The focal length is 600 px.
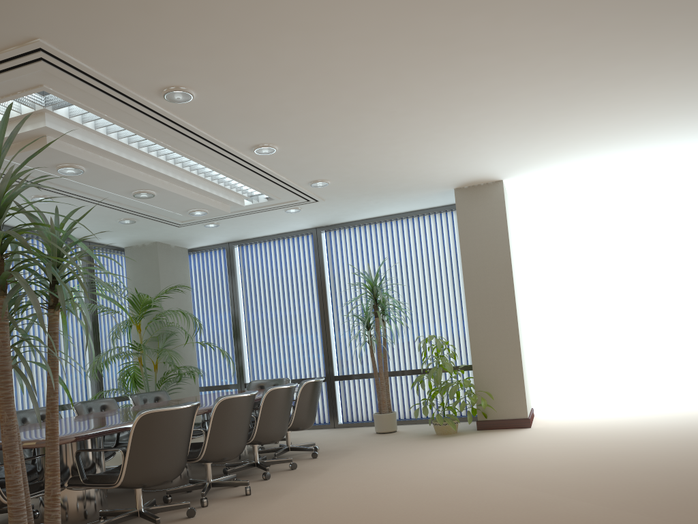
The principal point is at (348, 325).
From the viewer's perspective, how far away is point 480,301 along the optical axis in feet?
24.5

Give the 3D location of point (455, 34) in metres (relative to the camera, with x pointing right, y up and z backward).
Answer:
(0.67, 1.84, -3.79)

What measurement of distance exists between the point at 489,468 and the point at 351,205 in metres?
4.11

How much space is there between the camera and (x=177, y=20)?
3355mm

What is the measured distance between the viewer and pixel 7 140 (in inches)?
80.8

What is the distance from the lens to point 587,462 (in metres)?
5.05

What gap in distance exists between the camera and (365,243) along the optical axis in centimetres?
896

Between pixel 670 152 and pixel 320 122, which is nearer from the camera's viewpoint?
pixel 320 122

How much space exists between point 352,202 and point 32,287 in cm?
426

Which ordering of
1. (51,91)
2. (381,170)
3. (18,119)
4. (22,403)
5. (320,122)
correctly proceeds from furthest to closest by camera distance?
(22,403)
(381,170)
(320,122)
(18,119)
(51,91)

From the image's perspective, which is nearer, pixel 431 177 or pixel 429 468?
pixel 429 468

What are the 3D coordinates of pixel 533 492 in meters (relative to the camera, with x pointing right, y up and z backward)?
(1.30, -1.18, -4.25)

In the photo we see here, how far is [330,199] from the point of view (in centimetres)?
755

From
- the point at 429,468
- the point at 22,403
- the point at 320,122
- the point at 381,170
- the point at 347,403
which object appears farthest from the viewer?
the point at 347,403

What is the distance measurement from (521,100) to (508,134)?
81 centimetres

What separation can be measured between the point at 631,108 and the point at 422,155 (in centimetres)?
194

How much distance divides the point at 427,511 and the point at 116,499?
295 centimetres

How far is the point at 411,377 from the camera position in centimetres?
876

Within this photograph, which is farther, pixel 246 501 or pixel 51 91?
pixel 246 501

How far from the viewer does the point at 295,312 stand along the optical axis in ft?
30.8

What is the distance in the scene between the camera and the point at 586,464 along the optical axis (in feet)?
16.4

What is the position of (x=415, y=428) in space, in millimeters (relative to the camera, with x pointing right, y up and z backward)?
(899, -1389, -8130)

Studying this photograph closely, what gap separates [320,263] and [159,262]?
2431 millimetres
